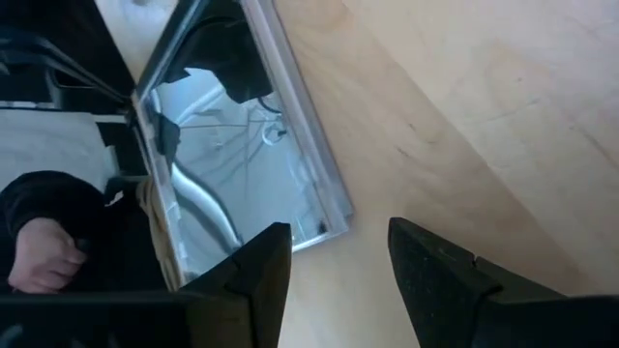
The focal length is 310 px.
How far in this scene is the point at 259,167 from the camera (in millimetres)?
164

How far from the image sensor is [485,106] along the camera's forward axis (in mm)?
92

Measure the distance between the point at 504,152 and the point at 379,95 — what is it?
0.149 feet

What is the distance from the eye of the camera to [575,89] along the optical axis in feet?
0.254

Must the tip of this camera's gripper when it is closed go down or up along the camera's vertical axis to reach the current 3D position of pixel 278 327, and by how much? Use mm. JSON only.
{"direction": "down", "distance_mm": 22}

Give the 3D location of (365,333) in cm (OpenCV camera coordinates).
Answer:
(2.2, 6.5, 12.9)

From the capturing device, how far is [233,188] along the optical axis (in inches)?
7.18

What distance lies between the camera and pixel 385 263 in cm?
11.9

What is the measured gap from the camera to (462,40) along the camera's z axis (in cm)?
9.4

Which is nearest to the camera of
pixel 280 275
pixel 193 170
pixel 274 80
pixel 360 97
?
pixel 280 275

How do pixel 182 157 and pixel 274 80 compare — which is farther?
pixel 182 157

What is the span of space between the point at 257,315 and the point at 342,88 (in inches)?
3.62

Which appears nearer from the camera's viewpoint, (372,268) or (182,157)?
(372,268)

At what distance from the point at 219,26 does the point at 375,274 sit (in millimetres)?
142

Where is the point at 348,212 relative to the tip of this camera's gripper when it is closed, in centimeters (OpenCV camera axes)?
(0.5, -0.3, 1.9)

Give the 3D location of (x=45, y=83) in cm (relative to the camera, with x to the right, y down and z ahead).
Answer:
(-21.3, -7.4, 25.1)

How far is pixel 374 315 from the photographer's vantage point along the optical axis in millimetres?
124

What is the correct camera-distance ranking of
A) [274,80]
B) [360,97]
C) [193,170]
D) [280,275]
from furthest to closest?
[193,170]
[274,80]
[360,97]
[280,275]

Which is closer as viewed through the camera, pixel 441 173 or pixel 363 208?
pixel 441 173

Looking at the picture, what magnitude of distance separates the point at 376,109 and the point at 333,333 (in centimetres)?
9.9

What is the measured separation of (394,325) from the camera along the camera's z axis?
0.119 metres

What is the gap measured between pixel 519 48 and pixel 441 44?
22 millimetres

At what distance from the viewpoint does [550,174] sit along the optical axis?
82 millimetres

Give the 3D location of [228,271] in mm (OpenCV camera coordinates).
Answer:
(-17, 20, 67)

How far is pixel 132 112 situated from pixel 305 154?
0.725ft

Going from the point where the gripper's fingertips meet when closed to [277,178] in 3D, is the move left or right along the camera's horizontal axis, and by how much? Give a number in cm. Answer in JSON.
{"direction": "left", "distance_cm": 2.7}

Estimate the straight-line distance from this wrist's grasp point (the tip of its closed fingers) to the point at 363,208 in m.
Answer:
0.019
